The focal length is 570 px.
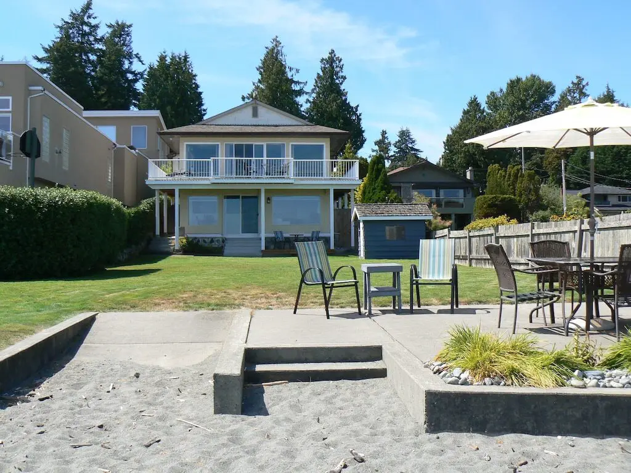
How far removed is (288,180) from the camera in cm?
2475

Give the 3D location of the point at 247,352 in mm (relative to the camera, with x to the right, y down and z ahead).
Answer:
(-616, 1051, 5113)

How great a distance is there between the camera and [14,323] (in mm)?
6340

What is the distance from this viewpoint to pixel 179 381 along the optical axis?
5.00 metres

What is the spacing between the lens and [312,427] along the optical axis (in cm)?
390

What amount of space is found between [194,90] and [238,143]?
2680 centimetres

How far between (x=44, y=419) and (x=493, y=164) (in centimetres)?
4622

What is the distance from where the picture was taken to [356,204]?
79.2 feet

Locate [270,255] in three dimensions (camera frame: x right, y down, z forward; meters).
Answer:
(-1.92, 0.82, 23.91)

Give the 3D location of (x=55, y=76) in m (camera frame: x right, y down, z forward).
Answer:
(-22.36, -13.82, 48.66)

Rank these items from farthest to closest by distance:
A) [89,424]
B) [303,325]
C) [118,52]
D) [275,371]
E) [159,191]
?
[118,52]
[159,191]
[303,325]
[275,371]
[89,424]

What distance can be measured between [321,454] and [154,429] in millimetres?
1227

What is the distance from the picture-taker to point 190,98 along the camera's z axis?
1991 inches

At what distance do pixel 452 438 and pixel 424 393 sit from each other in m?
0.32

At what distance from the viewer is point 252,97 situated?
52469 millimetres

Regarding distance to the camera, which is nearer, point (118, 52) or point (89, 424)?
point (89, 424)

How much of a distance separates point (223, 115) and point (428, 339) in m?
25.1

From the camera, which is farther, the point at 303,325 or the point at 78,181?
the point at 78,181

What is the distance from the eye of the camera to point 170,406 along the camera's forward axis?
4375 mm

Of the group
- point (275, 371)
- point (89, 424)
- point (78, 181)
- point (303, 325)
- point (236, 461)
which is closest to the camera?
point (236, 461)

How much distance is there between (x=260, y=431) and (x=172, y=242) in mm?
21792

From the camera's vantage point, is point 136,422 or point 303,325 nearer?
point 136,422

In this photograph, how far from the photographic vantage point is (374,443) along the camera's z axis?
3.60 metres
